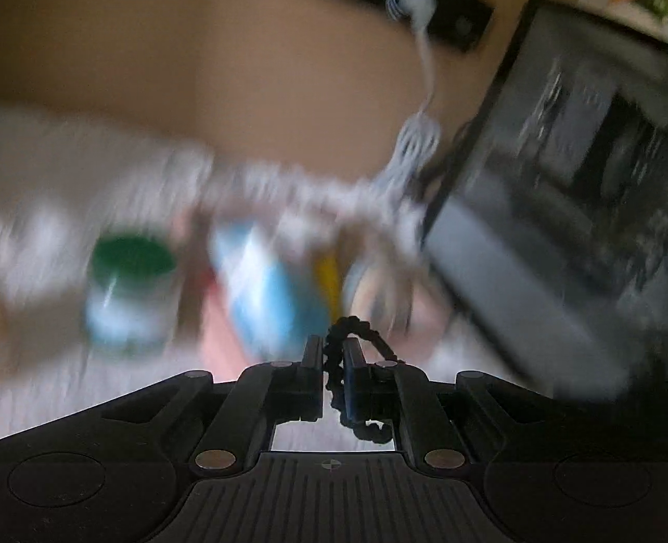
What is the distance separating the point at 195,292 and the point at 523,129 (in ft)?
1.254

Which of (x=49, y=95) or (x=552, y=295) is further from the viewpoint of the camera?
(x=552, y=295)

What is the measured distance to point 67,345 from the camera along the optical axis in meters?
0.246

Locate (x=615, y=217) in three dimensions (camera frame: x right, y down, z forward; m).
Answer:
(0.277, -0.049, 0.305)

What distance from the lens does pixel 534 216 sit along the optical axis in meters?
0.384

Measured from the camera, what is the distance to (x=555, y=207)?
36.1 centimetres

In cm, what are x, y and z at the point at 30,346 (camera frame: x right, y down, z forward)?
(-23.3, 6.1, 22.7)

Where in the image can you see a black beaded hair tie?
(355, 327)

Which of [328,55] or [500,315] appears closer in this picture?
[328,55]

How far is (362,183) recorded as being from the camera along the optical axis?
0.501 metres

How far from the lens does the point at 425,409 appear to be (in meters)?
0.079

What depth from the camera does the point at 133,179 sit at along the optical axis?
1.068ft

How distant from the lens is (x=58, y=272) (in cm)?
28.1

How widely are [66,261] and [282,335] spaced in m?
0.218

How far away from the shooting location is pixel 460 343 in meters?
0.413

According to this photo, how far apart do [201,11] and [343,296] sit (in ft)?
0.975

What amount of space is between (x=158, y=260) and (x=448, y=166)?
0.404 m

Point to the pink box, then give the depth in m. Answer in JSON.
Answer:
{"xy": [225, 340], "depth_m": 0.264}

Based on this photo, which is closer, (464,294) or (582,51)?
(582,51)
